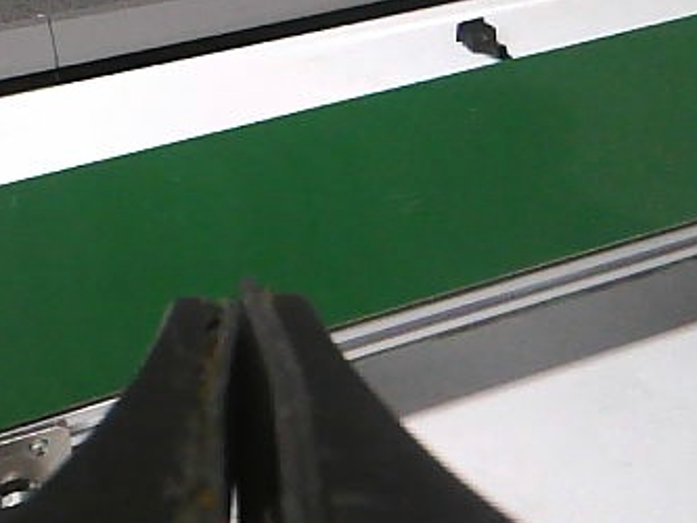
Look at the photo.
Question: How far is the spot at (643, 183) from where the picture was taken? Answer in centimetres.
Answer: about 51.8 cm

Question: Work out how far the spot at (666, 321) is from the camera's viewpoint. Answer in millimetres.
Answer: about 545 mm

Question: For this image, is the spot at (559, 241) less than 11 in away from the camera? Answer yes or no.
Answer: no

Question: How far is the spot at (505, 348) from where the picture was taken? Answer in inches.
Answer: about 19.5 in

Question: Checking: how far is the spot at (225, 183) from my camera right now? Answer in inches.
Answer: about 19.9 in

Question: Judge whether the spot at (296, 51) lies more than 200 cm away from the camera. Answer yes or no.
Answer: no

